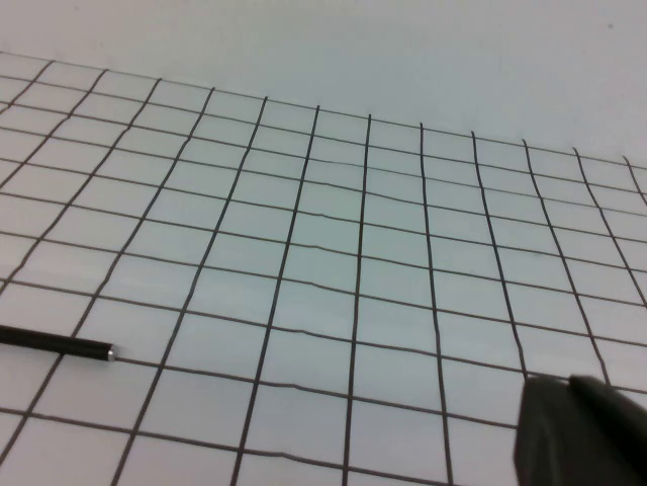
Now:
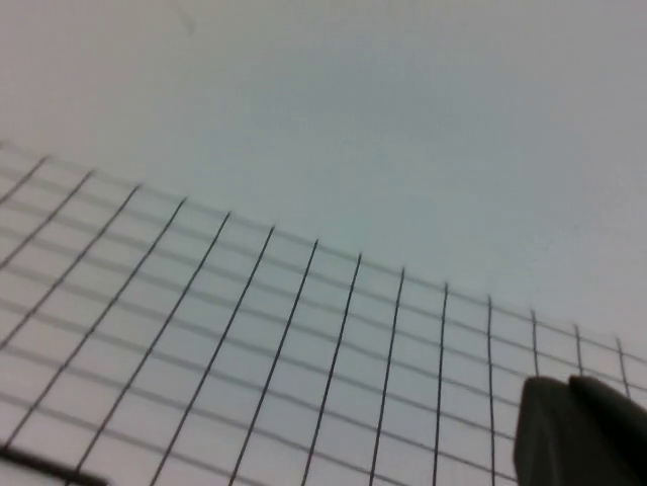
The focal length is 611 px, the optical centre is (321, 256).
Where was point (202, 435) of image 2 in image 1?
[222, 289]
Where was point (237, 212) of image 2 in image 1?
[220, 87]
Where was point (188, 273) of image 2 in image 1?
[176, 147]
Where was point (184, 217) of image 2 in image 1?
[162, 99]
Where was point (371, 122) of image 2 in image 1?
out of view
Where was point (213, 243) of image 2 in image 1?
[200, 119]
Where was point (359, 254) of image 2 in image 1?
[367, 115]
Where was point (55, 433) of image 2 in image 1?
[40, 303]
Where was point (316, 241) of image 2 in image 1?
[317, 107]
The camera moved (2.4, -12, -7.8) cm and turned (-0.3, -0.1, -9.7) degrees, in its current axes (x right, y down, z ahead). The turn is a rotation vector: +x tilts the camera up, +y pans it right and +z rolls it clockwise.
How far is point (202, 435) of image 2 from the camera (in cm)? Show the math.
Same point in image 1: (222, 289)
Lens distortion: small
With the camera's turn undone = (222, 289) rotated by (0.3, 0.1, 9.7) degrees = (219, 269)
Disparity in y = 269 − 435 = -166 px
Pixels from centre = 269 − 256 = 13 px
Depth = (focal length × move down − pixels from centre × move ahead) / disparity = (611 × (-12) − 13 × (-7.8)) / (-166) = (-7332 − (-101.4)) / (-166) = -7230.6 / (-166) = 43.6 cm
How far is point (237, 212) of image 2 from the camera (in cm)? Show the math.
Same point in image 1: (220, 87)
Lens distortion: small
With the camera's turn undone = (220, 87) rotated by (0.3, 0.1, 9.7) degrees = (251, 69)
Disparity in y = 69 − 212 = -143 px
Pixels from centre = 69 − 256 = -187 px
Depth = (focal length × move down − pixels from centre × move ahead) / disparity = (611 × (-12) − (-187) × (-7.8)) / (-143) = (-7332 − 1458.6) / (-143) = -8790.6 / (-143) = 61.5 cm
